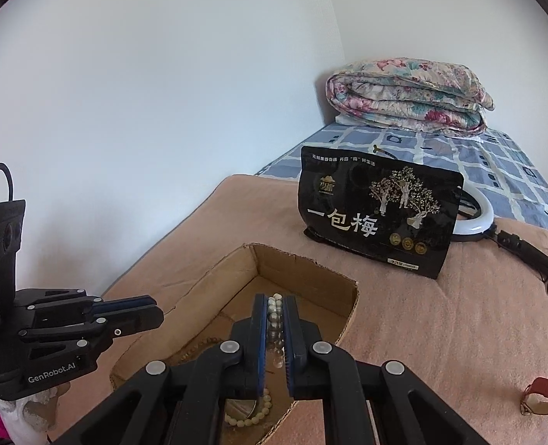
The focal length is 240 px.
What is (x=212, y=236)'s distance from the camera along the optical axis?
18.00 inches

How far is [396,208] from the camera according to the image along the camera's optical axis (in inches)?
11.10

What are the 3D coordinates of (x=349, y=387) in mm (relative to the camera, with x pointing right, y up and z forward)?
(22, -48, 55)

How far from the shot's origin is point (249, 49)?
582mm

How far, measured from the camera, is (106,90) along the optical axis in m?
0.317

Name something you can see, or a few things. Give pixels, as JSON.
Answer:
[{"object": "white pearl necklace", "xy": [273, 312]}, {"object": "ring light", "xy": [479, 217]}, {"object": "red watch", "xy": [541, 394]}]

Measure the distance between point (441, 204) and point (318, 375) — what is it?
0.266 meters

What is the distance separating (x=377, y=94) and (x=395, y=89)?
84mm

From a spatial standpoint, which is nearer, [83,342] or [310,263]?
[83,342]

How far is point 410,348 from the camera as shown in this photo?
0.208 m

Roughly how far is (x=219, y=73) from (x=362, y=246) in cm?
54.4

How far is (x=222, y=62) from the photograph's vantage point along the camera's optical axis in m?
0.523

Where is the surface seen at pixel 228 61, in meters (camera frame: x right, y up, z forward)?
(-0.120, 0.446, 0.538)

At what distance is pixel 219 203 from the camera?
550mm

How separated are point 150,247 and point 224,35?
58.8cm

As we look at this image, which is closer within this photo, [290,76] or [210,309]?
[210,309]

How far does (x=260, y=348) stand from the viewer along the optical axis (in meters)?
0.078

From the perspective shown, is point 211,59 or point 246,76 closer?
point 211,59
